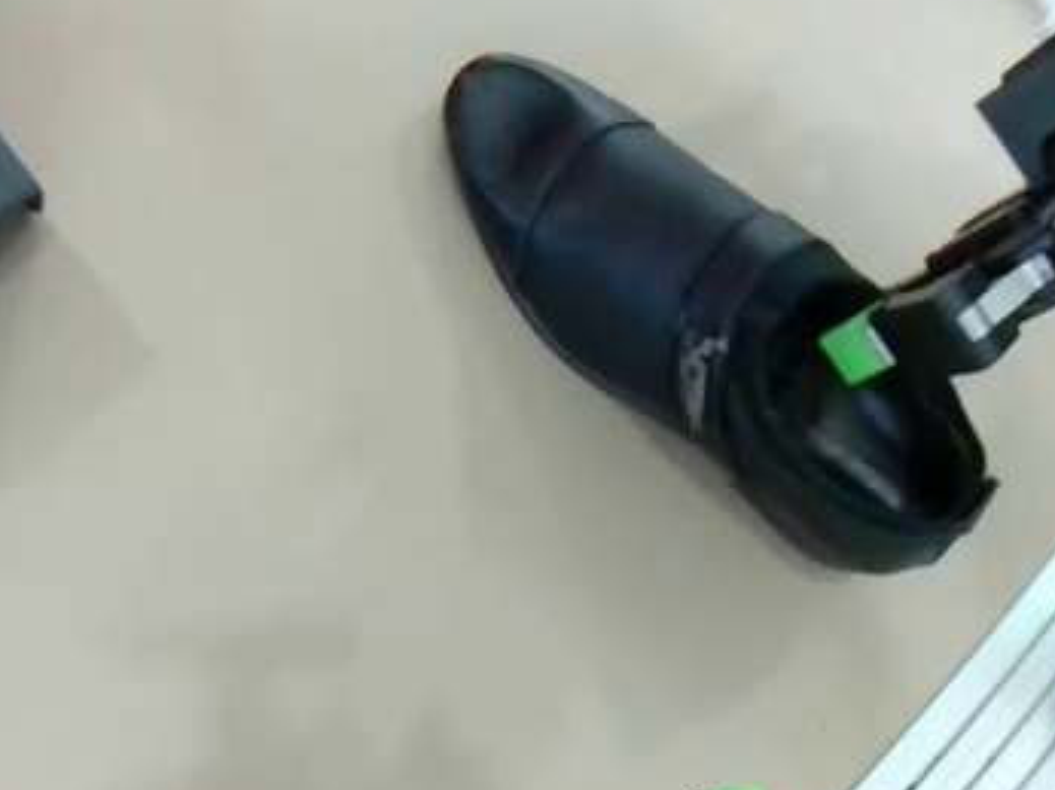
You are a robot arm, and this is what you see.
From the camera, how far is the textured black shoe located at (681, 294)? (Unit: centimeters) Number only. 40.1
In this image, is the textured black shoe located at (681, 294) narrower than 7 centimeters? Nope
